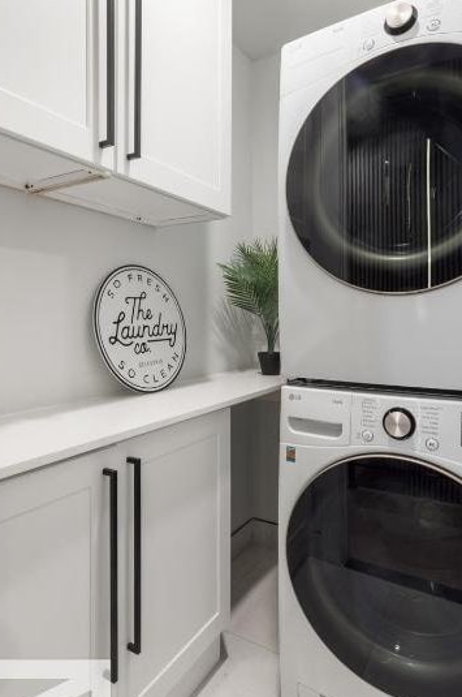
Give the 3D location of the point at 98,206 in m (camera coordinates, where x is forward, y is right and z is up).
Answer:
(1.27, -0.38, 0.41)

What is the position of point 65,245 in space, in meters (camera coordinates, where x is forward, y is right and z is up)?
(1.23, -0.46, 0.29)

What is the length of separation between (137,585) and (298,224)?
96 centimetres

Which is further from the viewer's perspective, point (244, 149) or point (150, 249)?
point (244, 149)

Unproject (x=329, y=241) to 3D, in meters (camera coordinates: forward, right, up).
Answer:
(1.11, 0.25, 0.27)

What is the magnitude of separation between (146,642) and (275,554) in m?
1.16

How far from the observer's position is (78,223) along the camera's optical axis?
4.15 ft

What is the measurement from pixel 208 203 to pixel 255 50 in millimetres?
1230

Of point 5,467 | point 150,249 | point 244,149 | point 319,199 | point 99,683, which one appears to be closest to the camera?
point 5,467

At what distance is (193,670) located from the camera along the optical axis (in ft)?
4.36

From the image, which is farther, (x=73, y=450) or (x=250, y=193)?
(x=250, y=193)

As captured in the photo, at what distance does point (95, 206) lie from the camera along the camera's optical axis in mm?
1269

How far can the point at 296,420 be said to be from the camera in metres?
1.16

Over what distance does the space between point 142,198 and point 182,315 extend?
51 cm

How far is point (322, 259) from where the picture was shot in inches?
44.3

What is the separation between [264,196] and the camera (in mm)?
2160

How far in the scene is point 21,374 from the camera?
1105 mm

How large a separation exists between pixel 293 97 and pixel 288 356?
2.24 feet

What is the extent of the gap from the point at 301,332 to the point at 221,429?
1.27 feet

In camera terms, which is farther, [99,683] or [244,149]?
[244,149]

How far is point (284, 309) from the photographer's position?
1.20 m

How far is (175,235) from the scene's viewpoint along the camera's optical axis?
5.43 feet

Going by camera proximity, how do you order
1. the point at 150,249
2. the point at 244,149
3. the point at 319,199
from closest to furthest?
the point at 319,199, the point at 150,249, the point at 244,149
